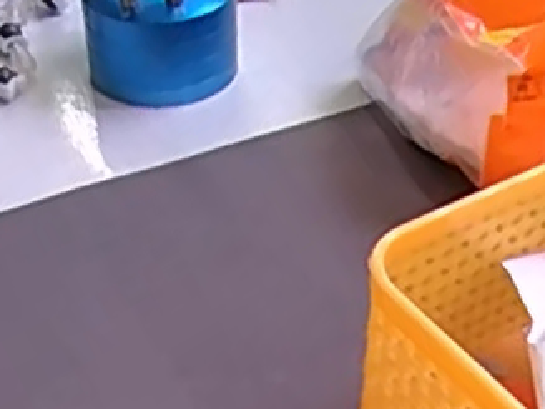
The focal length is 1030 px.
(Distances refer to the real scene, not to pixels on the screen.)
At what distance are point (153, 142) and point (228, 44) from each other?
47 millimetres

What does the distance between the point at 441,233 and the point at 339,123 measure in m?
0.145

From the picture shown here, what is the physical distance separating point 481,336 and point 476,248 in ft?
0.111

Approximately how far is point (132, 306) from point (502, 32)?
0.138 metres

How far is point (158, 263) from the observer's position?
1.038ft

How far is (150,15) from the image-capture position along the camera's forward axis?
0.370 metres

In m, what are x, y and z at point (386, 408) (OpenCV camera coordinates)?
(0.025, 0.046, 0.234)

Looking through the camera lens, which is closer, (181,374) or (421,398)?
(421,398)

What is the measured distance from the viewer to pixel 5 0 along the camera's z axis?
0.444m

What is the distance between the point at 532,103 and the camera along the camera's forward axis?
1.053ft

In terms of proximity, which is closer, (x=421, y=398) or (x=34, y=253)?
(x=421, y=398)

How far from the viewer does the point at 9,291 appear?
30.4 cm

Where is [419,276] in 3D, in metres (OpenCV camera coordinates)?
(0.034, 0.017, 0.242)

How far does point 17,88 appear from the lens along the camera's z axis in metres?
0.393

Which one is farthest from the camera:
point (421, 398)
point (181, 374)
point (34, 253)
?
point (34, 253)

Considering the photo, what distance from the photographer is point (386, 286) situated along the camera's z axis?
0.717ft

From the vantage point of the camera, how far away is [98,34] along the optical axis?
0.388 m

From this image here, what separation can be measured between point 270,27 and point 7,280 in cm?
18.3

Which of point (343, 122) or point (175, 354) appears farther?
point (343, 122)

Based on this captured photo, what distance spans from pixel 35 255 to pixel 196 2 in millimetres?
116

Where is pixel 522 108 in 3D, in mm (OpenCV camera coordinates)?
(75, -29, 318)

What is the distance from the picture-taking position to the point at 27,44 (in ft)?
1.370

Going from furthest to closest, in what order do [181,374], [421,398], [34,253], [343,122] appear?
1. [343,122]
2. [34,253]
3. [181,374]
4. [421,398]
